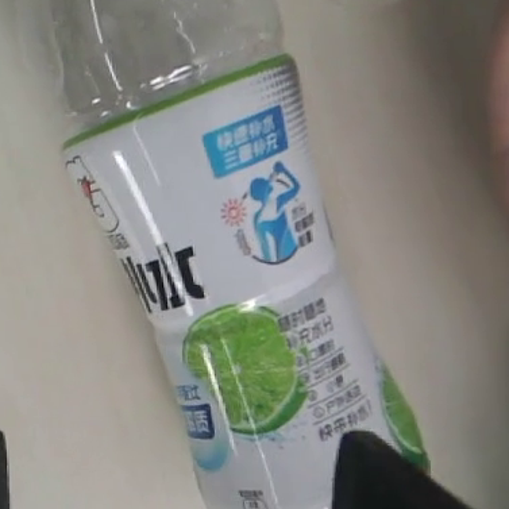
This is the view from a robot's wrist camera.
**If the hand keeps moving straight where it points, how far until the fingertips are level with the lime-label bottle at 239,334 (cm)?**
5.9

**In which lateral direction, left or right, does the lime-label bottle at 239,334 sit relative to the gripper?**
right

